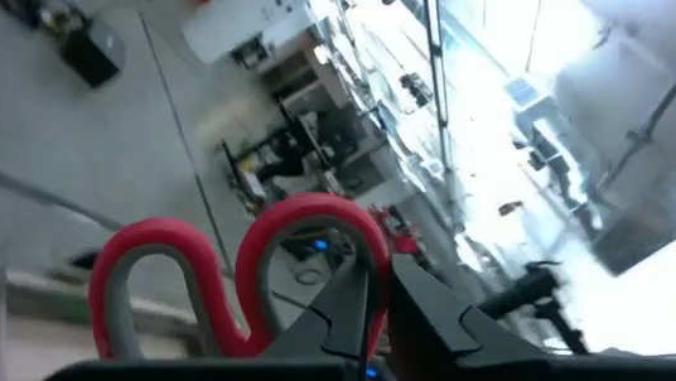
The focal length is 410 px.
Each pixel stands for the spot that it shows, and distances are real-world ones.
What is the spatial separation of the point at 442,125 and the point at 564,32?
163.6 cm

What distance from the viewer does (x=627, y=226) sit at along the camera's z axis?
131.84 inches

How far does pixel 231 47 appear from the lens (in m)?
5.275

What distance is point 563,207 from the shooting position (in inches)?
156.94

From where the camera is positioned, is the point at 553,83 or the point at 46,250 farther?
the point at 553,83

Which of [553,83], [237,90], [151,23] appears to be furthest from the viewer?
[237,90]

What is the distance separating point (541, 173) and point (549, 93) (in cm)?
79.3

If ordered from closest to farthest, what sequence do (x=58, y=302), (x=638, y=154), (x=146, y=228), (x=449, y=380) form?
(x=449, y=380) → (x=146, y=228) → (x=58, y=302) → (x=638, y=154)

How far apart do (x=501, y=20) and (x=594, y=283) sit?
8.807 ft

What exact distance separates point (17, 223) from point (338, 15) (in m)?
4.860

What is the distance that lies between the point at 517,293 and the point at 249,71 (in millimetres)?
5538

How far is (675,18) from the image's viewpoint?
99.96 inches

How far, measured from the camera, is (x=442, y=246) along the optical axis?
518.2 centimetres

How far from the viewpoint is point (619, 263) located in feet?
11.539

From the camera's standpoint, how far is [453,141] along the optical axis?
4918 mm

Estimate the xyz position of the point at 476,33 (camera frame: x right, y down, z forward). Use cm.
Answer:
(144.4, -163.8, 428.6)

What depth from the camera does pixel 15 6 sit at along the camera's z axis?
230.9cm

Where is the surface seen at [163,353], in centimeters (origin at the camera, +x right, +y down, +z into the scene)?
(-19.4, 18.2, 44.7)

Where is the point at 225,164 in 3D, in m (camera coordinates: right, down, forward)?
(-1.165, -0.265, 4.231)

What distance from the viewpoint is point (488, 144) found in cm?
465.4

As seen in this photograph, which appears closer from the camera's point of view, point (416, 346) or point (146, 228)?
point (416, 346)

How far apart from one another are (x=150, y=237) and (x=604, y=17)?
12.353 ft

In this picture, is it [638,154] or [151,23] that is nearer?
[638,154]
